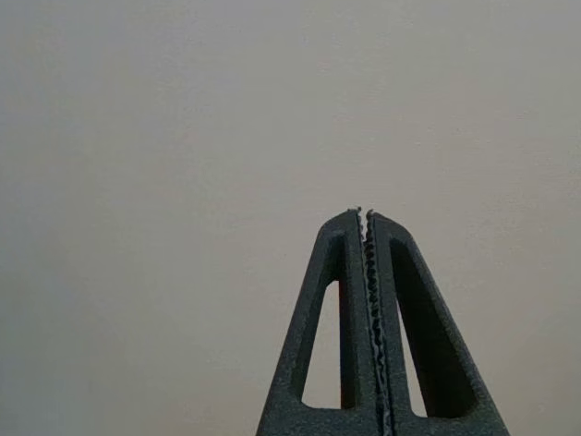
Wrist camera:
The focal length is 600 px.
Query: Tell me how far it is between the spot at 110,329 and the spot at 381,55. Measure in inches. Round it. Write numbers in words.
Result: sixteen inches
Query: Tell me how far it is between the spot at 41,26 and the spot at 62,280. Measure in inches. Round it. Write numbers in words.
Result: ten inches
Query: Tell me how far it is between the spot at 100,42 and the spot at 413,65. Measure in inches. Round it. Write numbers in words.
Result: ten inches
Query: From this vantage point, how far off is the spot at 41,26, in inches? Round it. Write numbers in words.
Result: eighteen inches
Query: Say whether the spot at 110,329 sits closer to the lens than the spot at 381,55 does. True or false?
Result: false
Query: So how far away from us is the spot at 413,65 in this picture, in inches? Round it. Write numbers in words.
Result: nineteen inches
